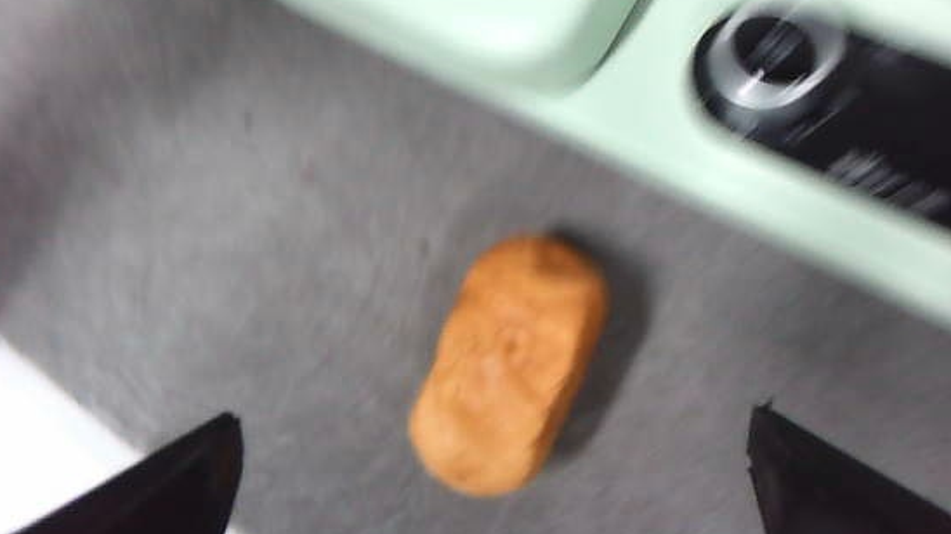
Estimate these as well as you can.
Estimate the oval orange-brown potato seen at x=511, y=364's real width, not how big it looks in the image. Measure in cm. 5.0 centimetres
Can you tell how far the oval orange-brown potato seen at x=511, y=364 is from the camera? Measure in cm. 25.6 centimetres
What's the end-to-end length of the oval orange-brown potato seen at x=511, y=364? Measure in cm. 9.4 centimetres
